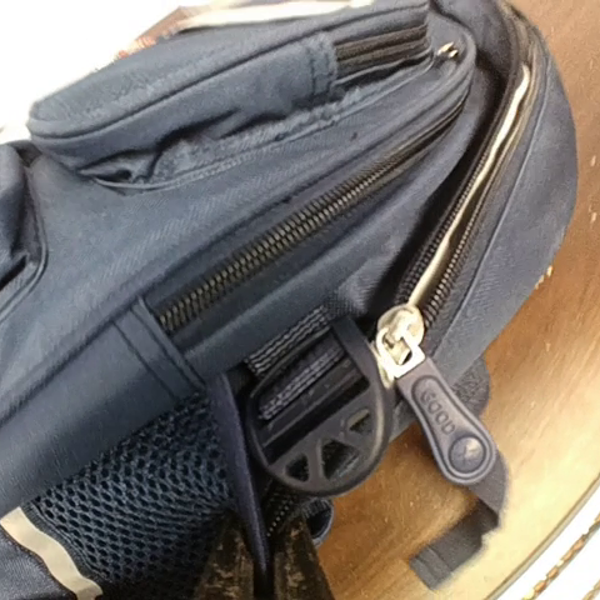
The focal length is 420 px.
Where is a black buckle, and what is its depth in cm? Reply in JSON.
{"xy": [321, 443], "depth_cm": 8.3}
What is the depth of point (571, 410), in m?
0.187
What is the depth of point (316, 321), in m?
0.094
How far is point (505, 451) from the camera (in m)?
0.193
